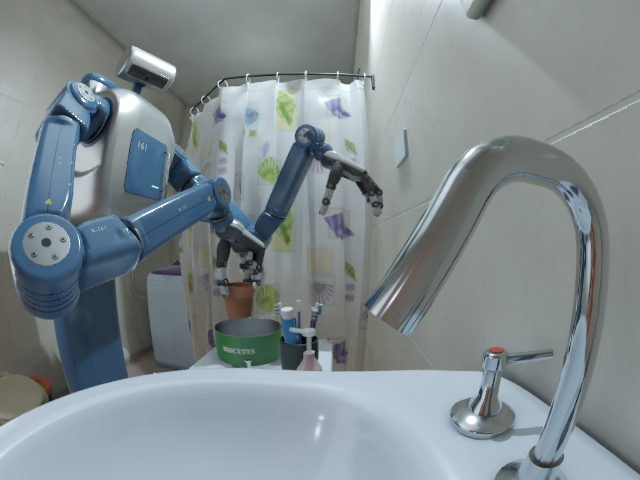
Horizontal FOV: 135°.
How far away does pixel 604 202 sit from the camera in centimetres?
11.7

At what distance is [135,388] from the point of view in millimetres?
210

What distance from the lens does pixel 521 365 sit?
0.685 feet

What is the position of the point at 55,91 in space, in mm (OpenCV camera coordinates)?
(-1617, -908, 899)

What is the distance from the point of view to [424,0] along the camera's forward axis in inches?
14.98

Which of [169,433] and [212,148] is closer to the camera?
[169,433]

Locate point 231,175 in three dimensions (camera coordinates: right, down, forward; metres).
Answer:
(-0.388, -0.283, 1.123)

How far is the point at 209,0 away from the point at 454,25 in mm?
1756

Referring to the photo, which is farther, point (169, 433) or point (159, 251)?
point (159, 251)

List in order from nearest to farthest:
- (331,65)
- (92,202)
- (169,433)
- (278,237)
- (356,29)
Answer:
1. (169,433)
2. (92,202)
3. (278,237)
4. (356,29)
5. (331,65)

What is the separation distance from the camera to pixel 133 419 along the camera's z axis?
0.610 ft

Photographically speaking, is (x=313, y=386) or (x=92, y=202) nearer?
(x=313, y=386)

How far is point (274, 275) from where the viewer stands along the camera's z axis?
1.135 metres

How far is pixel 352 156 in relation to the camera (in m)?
1.106

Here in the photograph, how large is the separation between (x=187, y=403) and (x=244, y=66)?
251.7 cm

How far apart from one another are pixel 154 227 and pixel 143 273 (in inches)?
82.34

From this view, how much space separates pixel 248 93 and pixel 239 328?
1.020 m

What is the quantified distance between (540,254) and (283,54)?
2.342 m

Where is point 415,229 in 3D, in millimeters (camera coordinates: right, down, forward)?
(31, -3, 85)

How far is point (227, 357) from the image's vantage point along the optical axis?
63.9 centimetres

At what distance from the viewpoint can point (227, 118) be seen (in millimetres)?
1104

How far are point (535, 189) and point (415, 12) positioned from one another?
53.9 centimetres

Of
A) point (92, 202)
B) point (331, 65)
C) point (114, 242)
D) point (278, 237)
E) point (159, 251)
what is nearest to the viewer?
point (114, 242)
